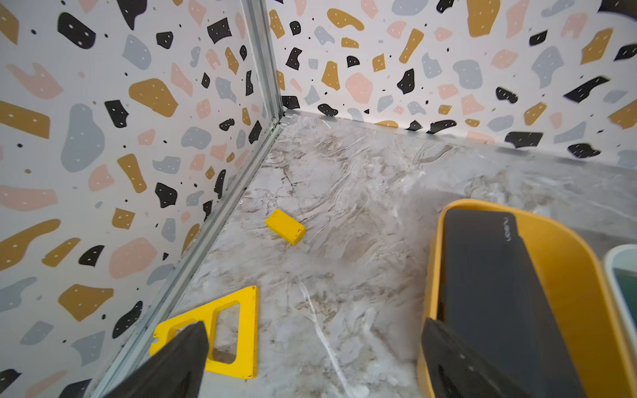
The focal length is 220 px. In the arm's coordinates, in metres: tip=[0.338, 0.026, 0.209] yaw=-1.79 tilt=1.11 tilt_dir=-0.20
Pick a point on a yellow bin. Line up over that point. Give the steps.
Yellow bin: pixel (569, 270)
Going straight down, the gripper lands at: (322, 365)
Gap right in the image ≈ 0.292 m
Gap up in the image ≈ 0.084 m
Image right, in the arm's axes = (cos(yaw), sin(yaw)) = (cos(-1.79), sin(-1.79)) = (-0.217, -0.976)
Image up, in the arm's axes = (-sin(yaw), cos(yaw)) = (0.976, -0.217)
Move = gap right × image right + gap up × image up = 0.292 × (-0.217, -0.976) + 0.084 × (0.976, -0.217) = (0.019, -0.303) m
New position = tip + move = (0.338, 0.026) + (0.019, -0.303) = (0.357, -0.277) m
Distance to move = √(0.019² + (-0.303)²) = 0.304 m
Lined up to begin with (within 0.02 m)? 0.304 ≥ 0.02, so no
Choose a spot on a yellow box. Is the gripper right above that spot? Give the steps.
Yellow box: pixel (290, 230)
Going straight down, the gripper lands at: (322, 365)
Gap right in the image ≈ -0.047 m
Gap up in the image ≈ 0.163 m
Image right, in the arm's axes = (cos(yaw), sin(yaw)) = (cos(-1.79), sin(-1.79)) = (-0.217, -0.976)
Image up, in the arm's axes = (-sin(yaw), cos(yaw)) = (0.976, -0.217)
Move = gap right × image right + gap up × image up = -0.047 × (-0.217, -0.976) + 0.163 × (0.976, -0.217) = (0.169, 0.011) m
New position = tip + move = (0.338, 0.026) + (0.169, 0.011) = (0.507, 0.037) m
Distance to move = √(0.169² + 0.011²) = 0.169 m
Lined up (within 0.02 m)? 0.169 ≥ 0.02, so no
